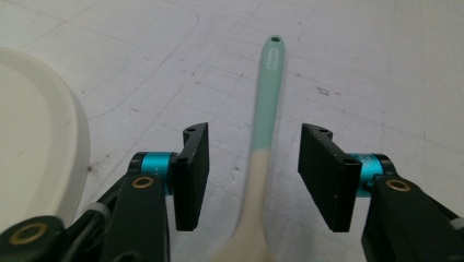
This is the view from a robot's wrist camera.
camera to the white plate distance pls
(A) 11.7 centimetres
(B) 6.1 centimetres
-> (A)
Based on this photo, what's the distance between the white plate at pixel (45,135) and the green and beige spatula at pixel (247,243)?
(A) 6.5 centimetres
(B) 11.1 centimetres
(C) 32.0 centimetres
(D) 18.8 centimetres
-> (B)
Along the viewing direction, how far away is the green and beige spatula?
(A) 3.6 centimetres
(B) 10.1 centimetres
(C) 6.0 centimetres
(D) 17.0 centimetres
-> (B)
